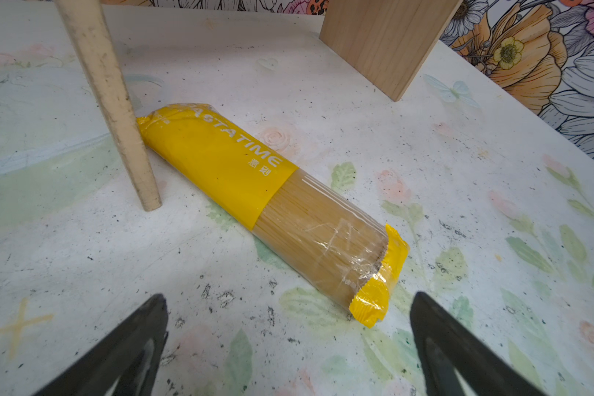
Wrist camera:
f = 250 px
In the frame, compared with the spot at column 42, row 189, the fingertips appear lower.
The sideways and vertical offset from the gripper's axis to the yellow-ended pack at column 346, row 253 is 5 centimeters right and 6 centimeters down.
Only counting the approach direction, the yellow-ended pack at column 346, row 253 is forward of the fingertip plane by 9 centimeters.
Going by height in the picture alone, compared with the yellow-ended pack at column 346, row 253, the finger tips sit lower.
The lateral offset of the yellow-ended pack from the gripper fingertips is 5 centimeters right.
